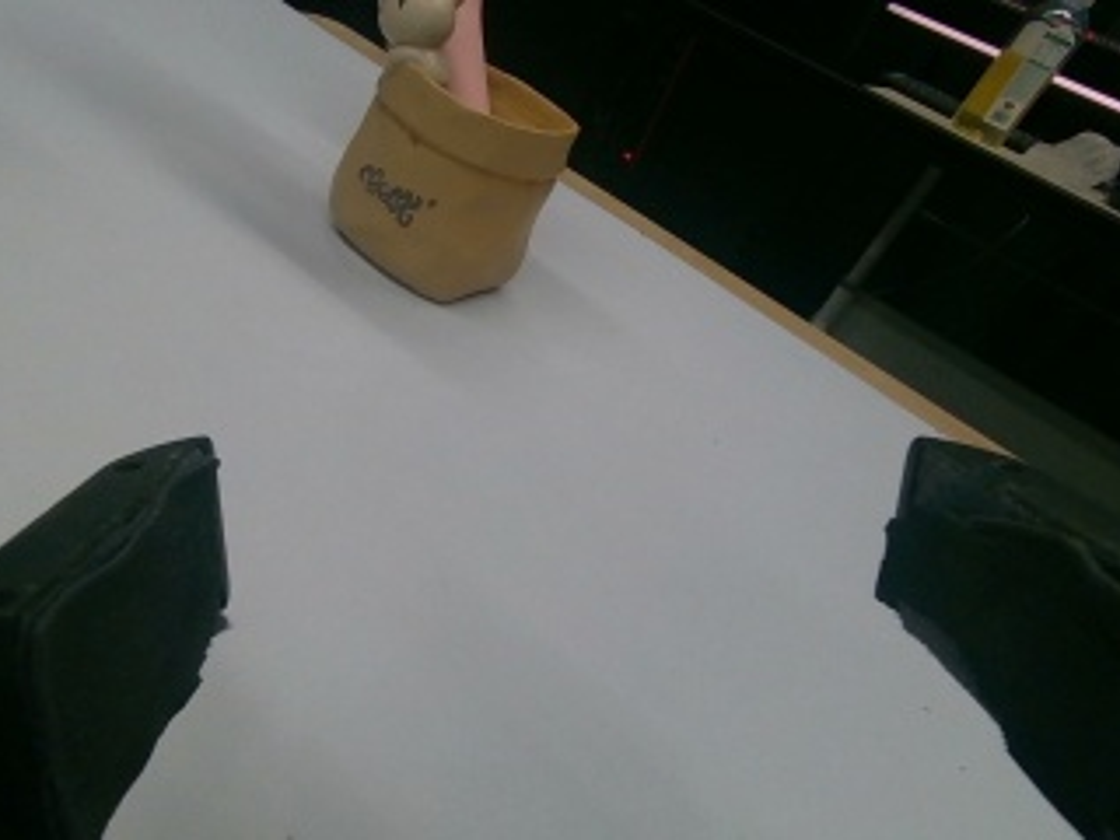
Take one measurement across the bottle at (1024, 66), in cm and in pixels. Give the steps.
Real size ≈ 7.9 cm
Edges: (1004, 51), (1049, 85)
Apparent size = √((1049 - 1004)² + (85 - 51)²) = 56 px
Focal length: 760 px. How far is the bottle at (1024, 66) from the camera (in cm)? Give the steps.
Distance = focal length × real size / apparent size = 760 × 7.9 / 56 = 107.2 cm
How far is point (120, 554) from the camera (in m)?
0.066
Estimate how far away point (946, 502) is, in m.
0.084
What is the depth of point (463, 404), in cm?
26.0
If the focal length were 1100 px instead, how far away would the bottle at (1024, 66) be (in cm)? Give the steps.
Distance = focal length × real size / apparent size = 1100 × 7.9 / 56 = 155.2 cm
